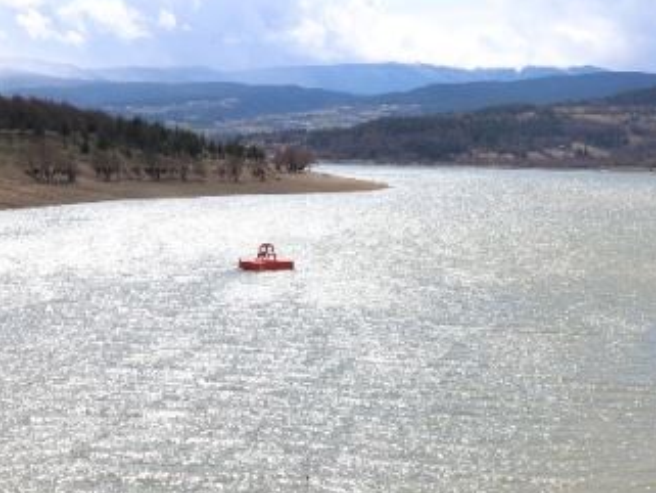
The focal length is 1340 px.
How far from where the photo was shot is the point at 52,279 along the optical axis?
187 ft

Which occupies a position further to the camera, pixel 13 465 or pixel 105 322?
pixel 105 322

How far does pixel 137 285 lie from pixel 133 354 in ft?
59.8

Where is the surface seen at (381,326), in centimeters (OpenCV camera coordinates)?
(171, 257, 4288)

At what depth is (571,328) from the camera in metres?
43.0

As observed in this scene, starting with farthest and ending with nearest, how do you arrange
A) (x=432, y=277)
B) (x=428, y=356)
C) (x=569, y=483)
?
(x=432, y=277), (x=428, y=356), (x=569, y=483)

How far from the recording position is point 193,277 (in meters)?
58.5

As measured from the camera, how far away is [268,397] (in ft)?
101

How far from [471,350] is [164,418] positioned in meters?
12.4

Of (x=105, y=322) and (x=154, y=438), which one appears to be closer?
(x=154, y=438)

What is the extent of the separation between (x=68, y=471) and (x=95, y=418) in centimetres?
441

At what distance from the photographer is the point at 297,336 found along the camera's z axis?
40.4 meters

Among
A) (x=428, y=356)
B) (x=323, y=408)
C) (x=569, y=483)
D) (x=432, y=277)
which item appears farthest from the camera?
(x=432, y=277)

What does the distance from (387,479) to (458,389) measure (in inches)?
343

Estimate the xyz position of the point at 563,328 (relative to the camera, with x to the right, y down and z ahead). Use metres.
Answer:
(7.57, 2.64, 42.96)

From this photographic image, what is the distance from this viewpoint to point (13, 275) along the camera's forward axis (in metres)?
58.1

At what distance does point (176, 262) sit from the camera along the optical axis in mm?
65337

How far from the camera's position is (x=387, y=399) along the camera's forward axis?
30828mm

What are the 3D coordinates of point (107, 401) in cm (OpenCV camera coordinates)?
(-502, 353, 3015)

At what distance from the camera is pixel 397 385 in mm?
32708

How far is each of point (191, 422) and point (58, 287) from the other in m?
27.1

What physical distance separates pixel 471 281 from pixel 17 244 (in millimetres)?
29664
